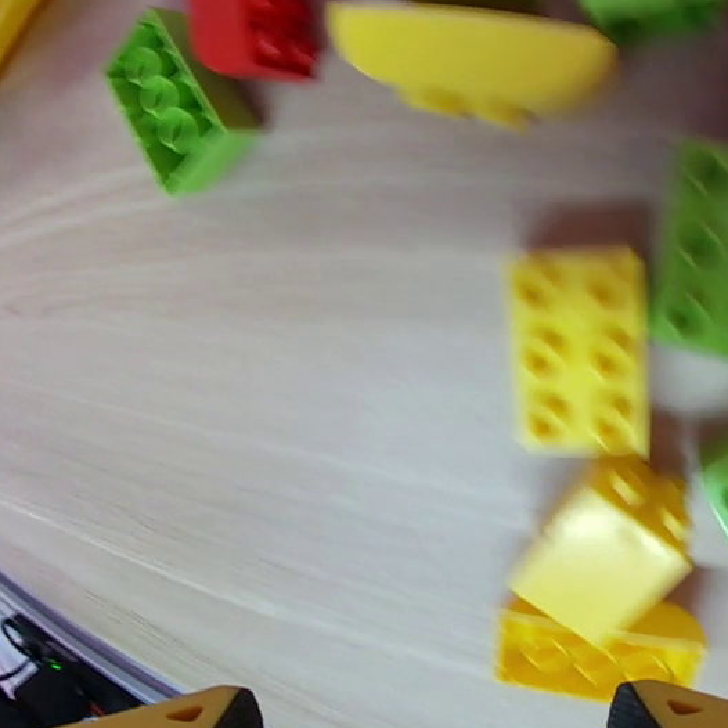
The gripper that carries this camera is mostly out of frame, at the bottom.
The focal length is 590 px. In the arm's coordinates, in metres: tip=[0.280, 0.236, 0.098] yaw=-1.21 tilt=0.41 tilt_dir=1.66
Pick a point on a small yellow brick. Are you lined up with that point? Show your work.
Small yellow brick: at (609, 552)
Where the gripper would land: (531, 542)
Gap right in the image ≈ 0.020 m
Gap up in the image ≈ 0.002 m
Image right, in the arm's axes = (cos(yaw), sin(yaw)) = (cos(-1.21), sin(-1.21)) = (0.353, -0.936)
Image up, in the arm's axes = (-sin(yaw), cos(yaw)) = (0.936, 0.353)
Move = gap right × image right + gap up × image up = 0.020 × (0.353, -0.936) + 0.002 × (0.936, 0.353) = (0.009, -0.018) m
New position = tip + move = (0.280, 0.236) + (0.009, -0.018) = (0.289, 0.218) m
Length of the move = √(0.009² + (-0.018)²) = 0.02012 m
Lined up (within 0.02 m)? 0.02012 ≥ 0.02, so no
